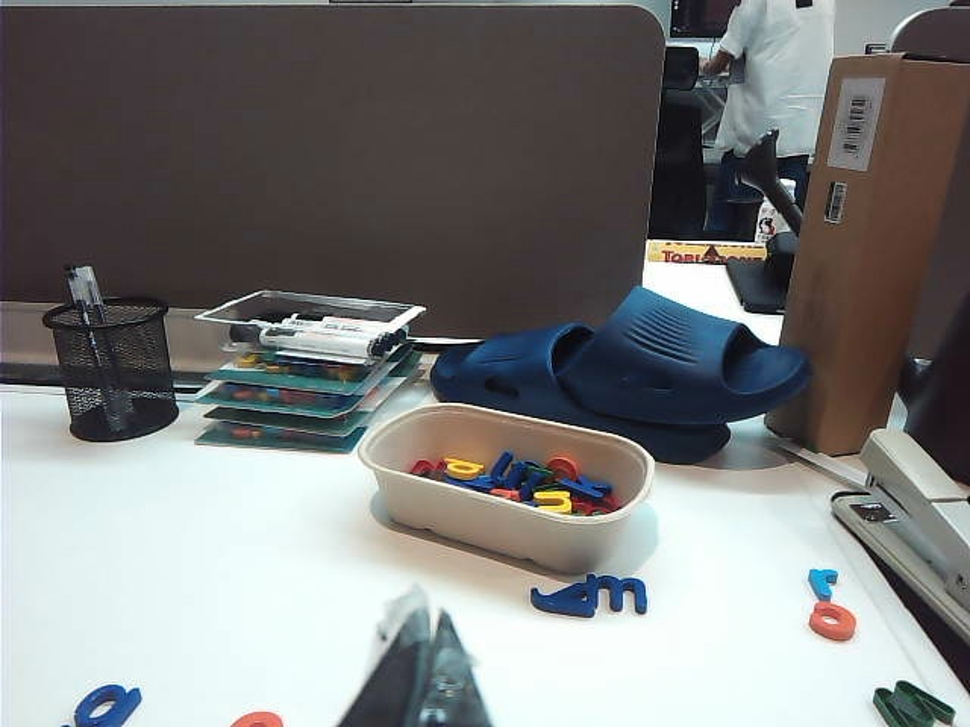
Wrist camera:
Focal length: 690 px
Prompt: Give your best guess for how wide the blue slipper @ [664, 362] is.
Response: 3.8 in

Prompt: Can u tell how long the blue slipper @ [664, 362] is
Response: 5.8 in

